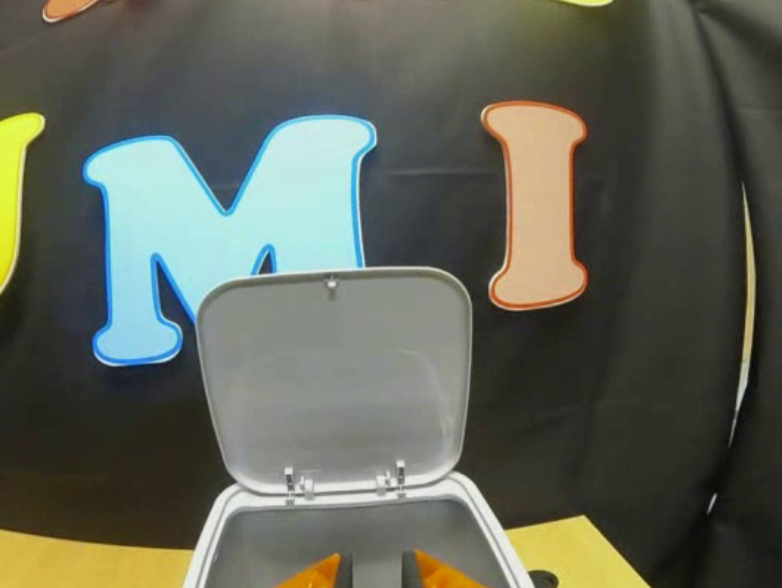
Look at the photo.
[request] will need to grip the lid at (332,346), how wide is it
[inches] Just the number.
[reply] 7.5
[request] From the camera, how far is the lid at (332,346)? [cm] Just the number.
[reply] 31.9
